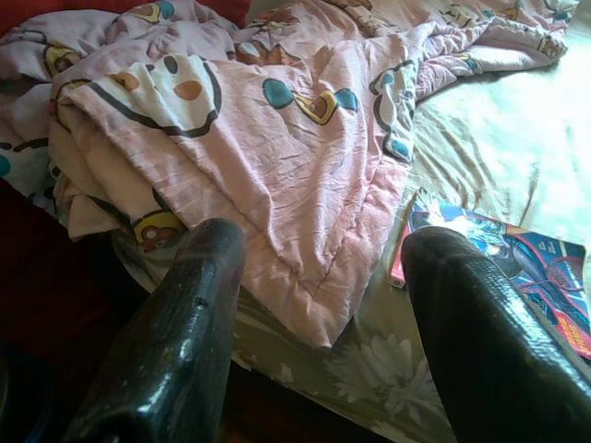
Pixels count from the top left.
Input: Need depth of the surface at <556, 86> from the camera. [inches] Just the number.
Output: 32.9
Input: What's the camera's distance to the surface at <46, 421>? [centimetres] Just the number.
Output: 48.3
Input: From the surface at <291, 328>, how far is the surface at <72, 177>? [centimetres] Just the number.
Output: 30.2
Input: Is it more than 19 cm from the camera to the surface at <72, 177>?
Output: Yes
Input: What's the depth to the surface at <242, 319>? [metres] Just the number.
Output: 0.487
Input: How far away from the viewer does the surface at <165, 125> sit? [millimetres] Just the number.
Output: 417
